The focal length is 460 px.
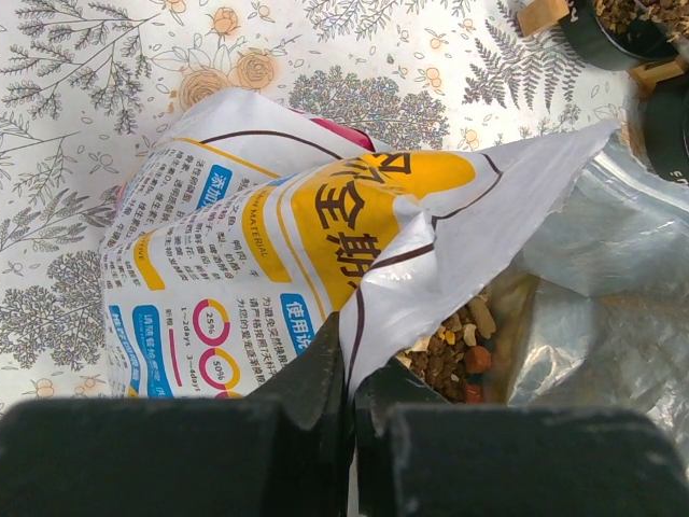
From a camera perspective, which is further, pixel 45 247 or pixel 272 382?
pixel 45 247

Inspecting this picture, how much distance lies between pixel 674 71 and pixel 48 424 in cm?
49.0

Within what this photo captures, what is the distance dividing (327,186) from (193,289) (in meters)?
0.086

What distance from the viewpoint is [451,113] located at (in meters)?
0.384

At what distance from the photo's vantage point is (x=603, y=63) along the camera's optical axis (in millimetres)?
382

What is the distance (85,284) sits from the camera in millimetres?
341

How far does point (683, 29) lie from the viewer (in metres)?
0.334

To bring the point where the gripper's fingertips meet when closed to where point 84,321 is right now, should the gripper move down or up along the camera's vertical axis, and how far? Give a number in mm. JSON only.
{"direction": "down", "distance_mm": 26}

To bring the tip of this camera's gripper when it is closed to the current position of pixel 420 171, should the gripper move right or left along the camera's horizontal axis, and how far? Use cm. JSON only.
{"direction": "right", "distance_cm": 2.1}

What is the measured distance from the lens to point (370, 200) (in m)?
0.133

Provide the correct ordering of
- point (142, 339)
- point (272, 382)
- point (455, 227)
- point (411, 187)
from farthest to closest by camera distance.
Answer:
point (142, 339), point (411, 187), point (455, 227), point (272, 382)

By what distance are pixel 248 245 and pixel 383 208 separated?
60 millimetres

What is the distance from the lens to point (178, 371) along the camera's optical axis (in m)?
0.215

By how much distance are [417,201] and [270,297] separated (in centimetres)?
7.2

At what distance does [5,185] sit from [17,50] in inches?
3.62

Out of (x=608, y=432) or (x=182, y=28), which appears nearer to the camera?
(x=608, y=432)

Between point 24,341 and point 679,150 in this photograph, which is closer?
point 24,341

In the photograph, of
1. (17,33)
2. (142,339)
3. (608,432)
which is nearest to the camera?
(608,432)

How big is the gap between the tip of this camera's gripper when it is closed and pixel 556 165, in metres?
0.076

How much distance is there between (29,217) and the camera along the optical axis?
32.9 centimetres

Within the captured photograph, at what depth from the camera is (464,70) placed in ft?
1.256

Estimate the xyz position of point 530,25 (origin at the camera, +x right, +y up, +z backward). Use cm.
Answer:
(15.3, 19.1, -37.5)

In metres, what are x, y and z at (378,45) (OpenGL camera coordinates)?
(0.027, 0.169, -0.367)

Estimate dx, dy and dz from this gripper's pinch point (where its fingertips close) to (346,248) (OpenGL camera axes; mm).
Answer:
(-1, 23, 5)

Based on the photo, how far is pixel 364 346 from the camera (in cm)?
10.1

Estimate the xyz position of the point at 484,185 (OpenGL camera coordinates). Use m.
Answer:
(0.039, 0.020, -0.127)

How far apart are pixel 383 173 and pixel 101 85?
27.8 centimetres
